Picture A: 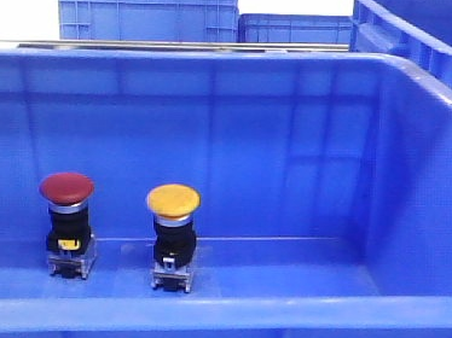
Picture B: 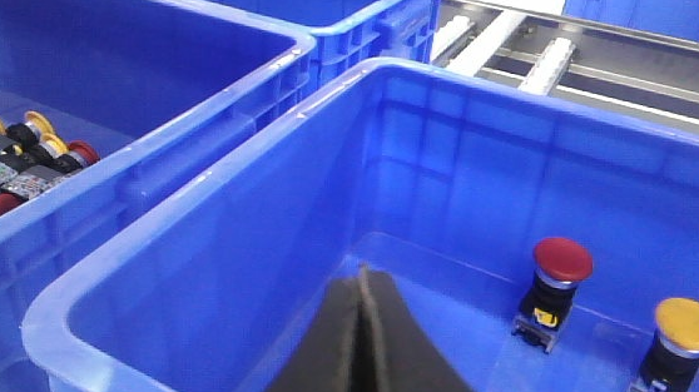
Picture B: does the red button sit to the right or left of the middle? Right.
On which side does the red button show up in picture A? Left.
